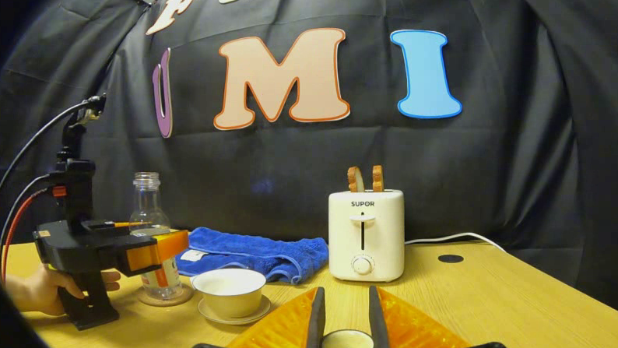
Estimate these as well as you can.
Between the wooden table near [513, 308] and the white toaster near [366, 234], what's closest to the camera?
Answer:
The wooden table is closer.
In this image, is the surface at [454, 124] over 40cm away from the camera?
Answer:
Yes.
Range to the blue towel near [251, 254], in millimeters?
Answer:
445mm or so.
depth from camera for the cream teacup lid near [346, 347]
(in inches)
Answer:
Approximately 3.6in.
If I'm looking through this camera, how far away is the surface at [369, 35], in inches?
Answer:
About 23.0in from the camera.
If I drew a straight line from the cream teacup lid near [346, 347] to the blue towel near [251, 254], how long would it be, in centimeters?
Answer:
Roughly 38.6cm in a straight line.
